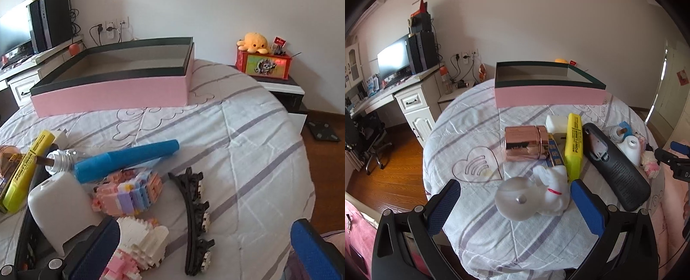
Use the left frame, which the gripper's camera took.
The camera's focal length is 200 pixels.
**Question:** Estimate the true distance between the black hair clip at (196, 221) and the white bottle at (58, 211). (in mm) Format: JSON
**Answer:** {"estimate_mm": 104}

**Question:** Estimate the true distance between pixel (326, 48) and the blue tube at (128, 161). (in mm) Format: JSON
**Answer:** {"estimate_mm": 1647}

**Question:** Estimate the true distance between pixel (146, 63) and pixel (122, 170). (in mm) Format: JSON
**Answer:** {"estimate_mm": 365}

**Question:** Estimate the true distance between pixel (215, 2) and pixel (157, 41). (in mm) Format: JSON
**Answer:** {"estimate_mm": 955}

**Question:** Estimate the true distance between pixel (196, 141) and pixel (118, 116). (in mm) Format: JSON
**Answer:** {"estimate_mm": 125}

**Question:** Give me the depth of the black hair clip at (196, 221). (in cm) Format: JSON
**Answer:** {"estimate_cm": 14.0}

